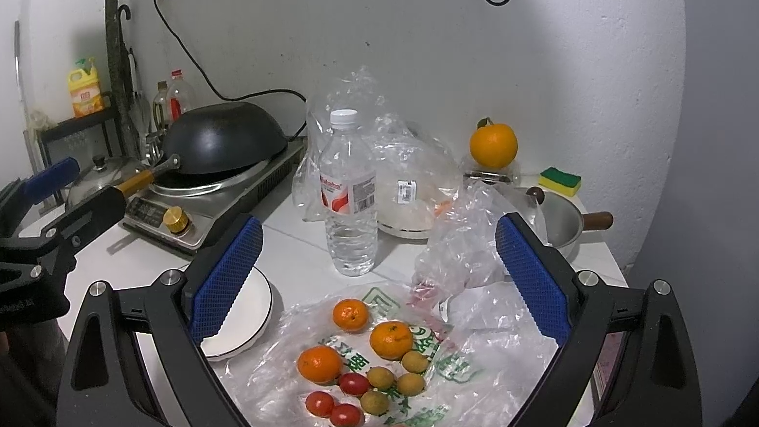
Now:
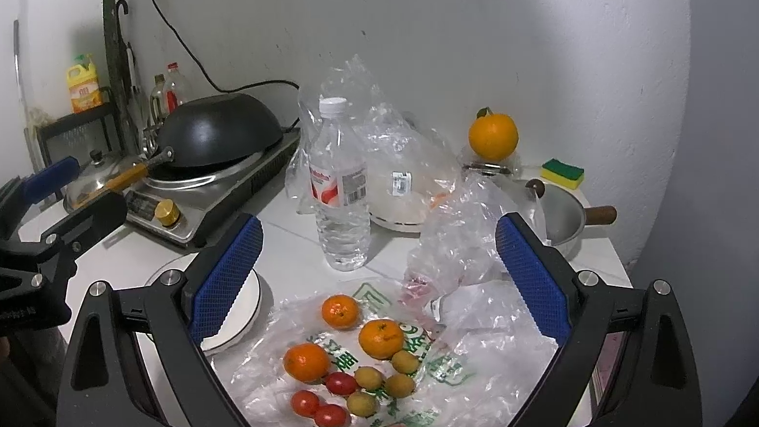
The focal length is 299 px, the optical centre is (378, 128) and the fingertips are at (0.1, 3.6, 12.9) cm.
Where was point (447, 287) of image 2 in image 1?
[453, 289]
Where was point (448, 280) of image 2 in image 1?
[454, 283]
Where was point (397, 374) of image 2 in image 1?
[408, 374]
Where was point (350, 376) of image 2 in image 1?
[362, 376]
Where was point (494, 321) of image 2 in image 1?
[499, 321]
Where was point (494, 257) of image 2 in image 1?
[498, 259]
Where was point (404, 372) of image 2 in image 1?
[414, 371]
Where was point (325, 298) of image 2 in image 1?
[336, 302]
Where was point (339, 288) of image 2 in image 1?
[349, 292]
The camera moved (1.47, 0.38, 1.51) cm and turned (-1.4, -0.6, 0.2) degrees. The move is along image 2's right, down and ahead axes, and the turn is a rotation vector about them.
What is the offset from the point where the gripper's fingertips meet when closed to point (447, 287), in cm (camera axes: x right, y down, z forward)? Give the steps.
In image 1: (453, 289)
Lens distortion: too large to triangulate
Depth ≈ 26.9 cm
Right of the camera ≈ 7.0 cm
Down from the camera ≈ 16.3 cm
Offset = (right, down, depth) - fingertips = (7.0, 16.3, 26.9) - (0.1, 3.6, 12.9) = (6.9, 12.7, 14.0) cm
Between the fingers? no
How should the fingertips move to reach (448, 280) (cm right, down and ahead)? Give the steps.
In image 1: (454, 283)
Lens distortion: too large to triangulate
Depth ≈ 27.3 cm
Right of the camera ≈ 7.1 cm
Down from the camera ≈ 15.6 cm
Offset = (right, down, depth) - fingertips = (7.1, 15.6, 27.3) - (0.1, 3.6, 12.9) = (7.0, 12.0, 14.4) cm
Between the fingers? no
